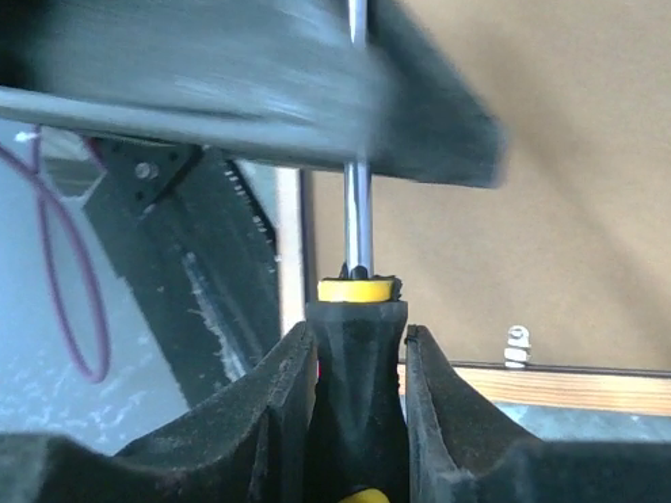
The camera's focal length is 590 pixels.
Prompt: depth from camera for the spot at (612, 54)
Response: Roughly 9.2 inches.

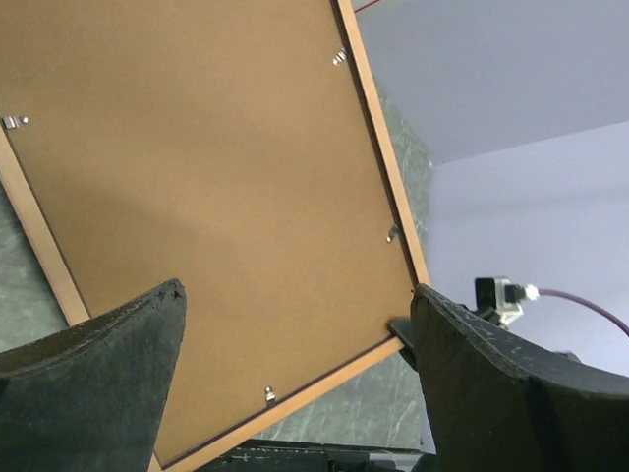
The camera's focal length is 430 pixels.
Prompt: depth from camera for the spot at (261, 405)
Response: Roughly 15.9 inches.

